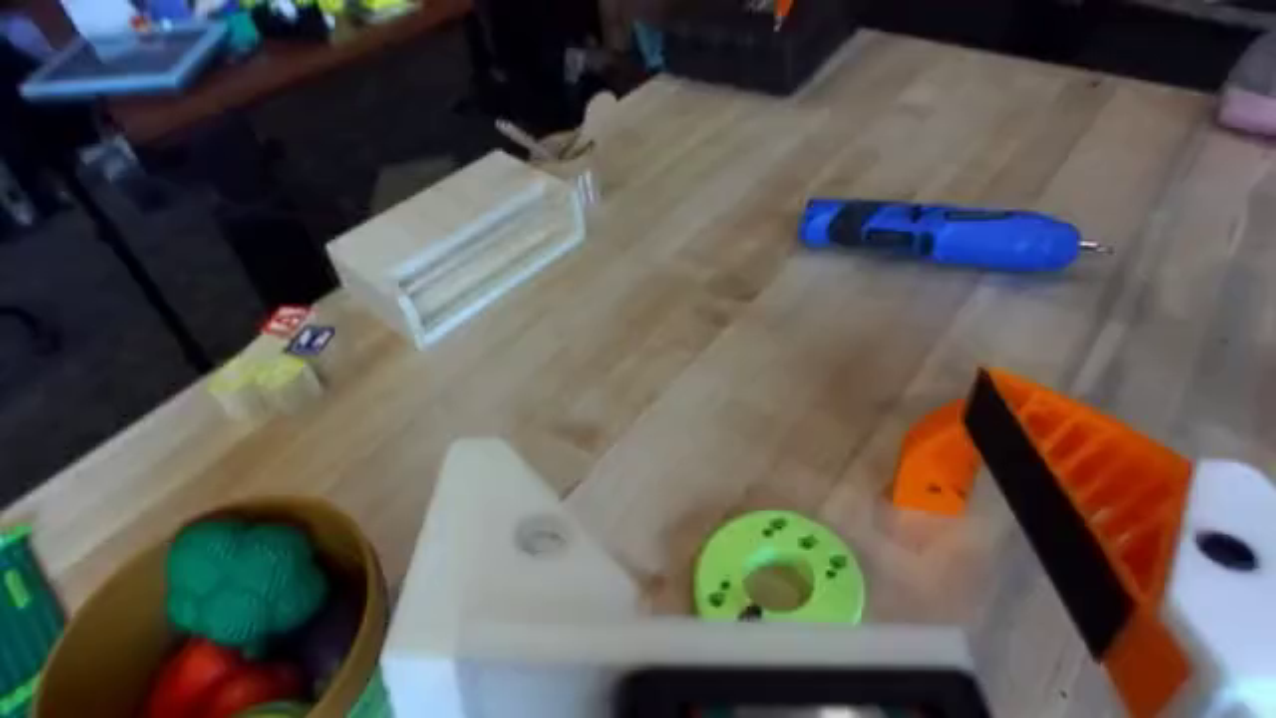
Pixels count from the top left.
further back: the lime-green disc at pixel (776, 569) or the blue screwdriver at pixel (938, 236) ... blue screwdriver
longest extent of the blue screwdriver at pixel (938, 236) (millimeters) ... 232
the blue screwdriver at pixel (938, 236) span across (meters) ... 0.047
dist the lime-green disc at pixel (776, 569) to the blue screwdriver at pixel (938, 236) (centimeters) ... 31.2
